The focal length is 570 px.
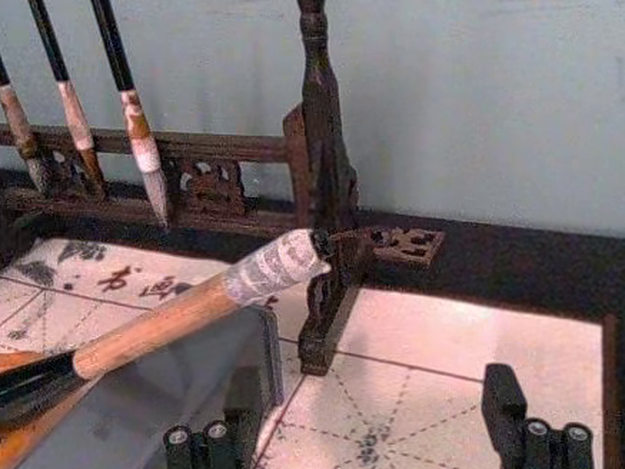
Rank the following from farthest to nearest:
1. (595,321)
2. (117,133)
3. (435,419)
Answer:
(117,133) → (595,321) → (435,419)

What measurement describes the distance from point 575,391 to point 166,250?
27.8 centimetres

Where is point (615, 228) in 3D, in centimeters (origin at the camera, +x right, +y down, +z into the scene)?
(20.0, -0.4, 35.8)

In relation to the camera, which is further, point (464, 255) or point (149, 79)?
point (149, 79)

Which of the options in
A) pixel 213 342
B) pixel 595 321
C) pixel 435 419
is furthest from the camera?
pixel 595 321

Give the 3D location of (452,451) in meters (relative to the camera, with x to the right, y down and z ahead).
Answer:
(0.061, 0.095, 0.247)

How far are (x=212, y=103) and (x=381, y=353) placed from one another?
9.47 inches

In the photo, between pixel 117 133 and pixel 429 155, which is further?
pixel 429 155

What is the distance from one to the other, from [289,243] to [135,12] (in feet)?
1.080

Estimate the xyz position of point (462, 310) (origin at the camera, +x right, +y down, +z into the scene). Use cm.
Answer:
(8.5, 4.3, 31.8)

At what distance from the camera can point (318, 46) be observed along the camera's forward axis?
0.246m

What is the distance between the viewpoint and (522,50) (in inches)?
12.63

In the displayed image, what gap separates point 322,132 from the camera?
26.7 centimetres

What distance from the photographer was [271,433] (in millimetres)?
268

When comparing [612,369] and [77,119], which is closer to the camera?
[612,369]

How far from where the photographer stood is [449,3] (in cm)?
32.2

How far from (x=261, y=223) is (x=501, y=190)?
0.559 feet

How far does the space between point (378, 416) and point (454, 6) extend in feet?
0.766

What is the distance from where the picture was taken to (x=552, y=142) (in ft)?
1.130

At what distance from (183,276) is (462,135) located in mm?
207

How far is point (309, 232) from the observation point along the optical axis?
6.22 inches

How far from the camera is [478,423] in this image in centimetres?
25.6

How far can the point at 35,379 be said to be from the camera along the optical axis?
211mm
